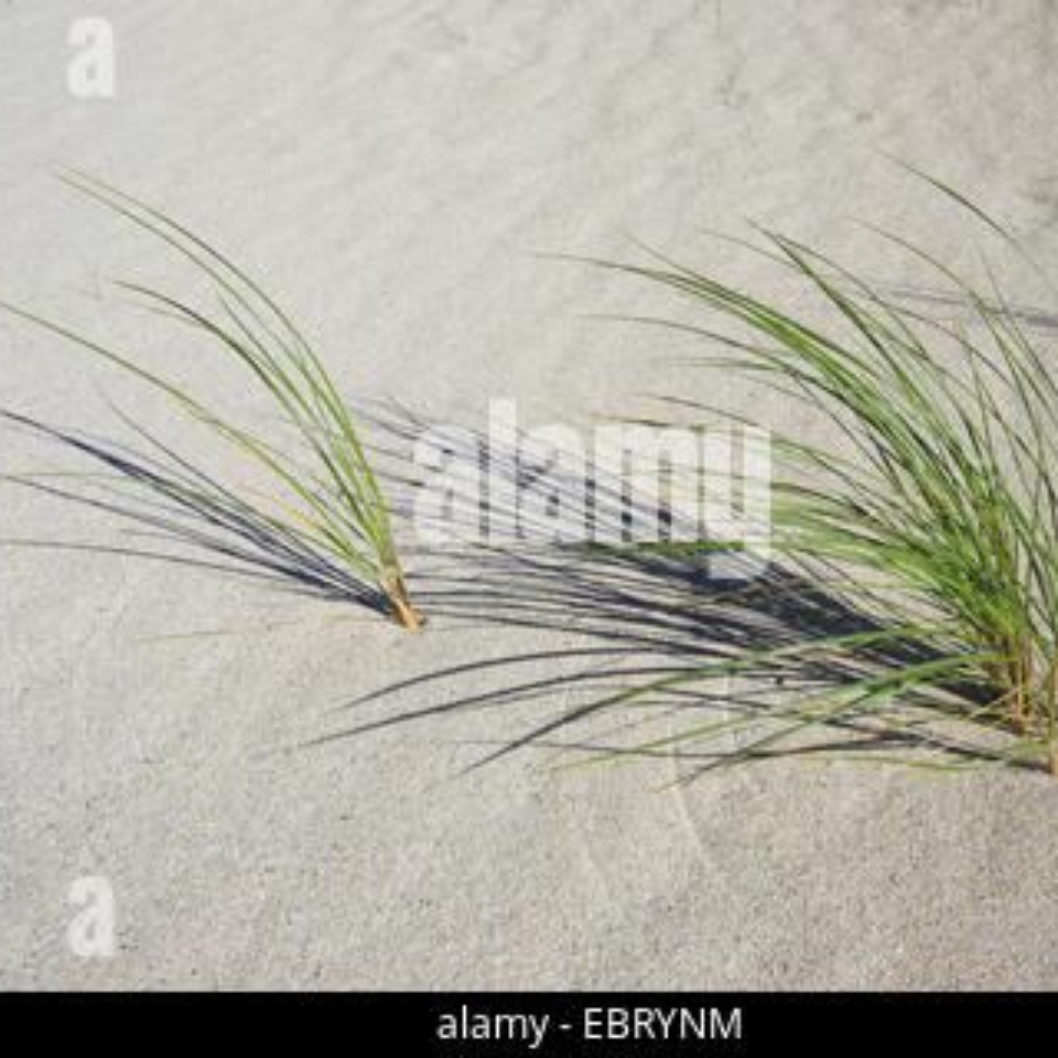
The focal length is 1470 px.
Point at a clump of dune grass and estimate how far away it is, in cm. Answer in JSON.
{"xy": [924, 517], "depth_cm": 135.8}
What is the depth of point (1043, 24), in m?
2.384
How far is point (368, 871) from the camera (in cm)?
119.6
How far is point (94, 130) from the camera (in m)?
2.202
